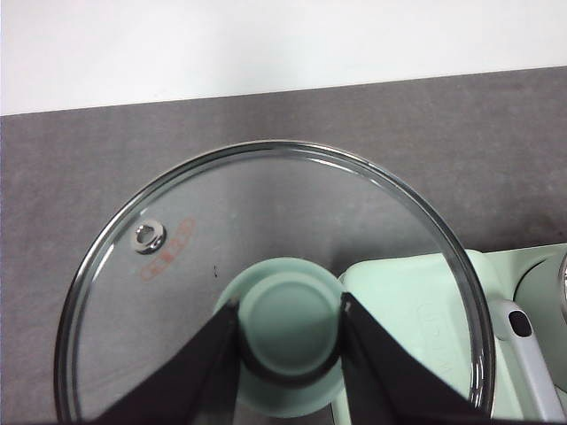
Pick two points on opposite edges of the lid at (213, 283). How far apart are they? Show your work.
Physical size ≈ 15.5 cm
Edge pixels: (69, 291), (473, 271)
Size in pixels = sqrt((473 - 69)^2 + (291 - 271)^2) = 404 px
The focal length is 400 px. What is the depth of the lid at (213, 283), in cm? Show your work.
Depth = focal length * physical size / size in pixels = 400 * 15.5 / 404 = 15.3 cm
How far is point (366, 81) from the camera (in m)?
0.65
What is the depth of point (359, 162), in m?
0.17
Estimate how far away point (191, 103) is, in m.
0.62
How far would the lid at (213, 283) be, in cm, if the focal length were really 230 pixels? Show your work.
Depth = focal length * physical size / size in pixels = 230 * 15.5 / 404 = 8.8 cm
